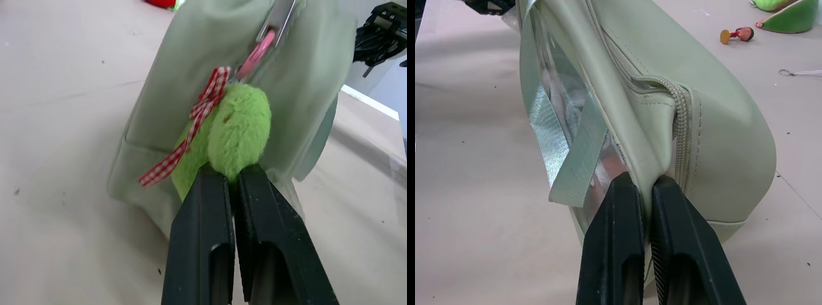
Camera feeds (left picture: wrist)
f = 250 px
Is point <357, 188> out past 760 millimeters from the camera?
No.
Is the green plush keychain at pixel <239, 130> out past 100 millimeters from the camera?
No.
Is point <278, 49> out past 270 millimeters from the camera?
No.
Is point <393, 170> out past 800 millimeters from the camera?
No.
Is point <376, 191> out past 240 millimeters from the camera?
Yes.
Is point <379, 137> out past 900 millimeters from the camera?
No.
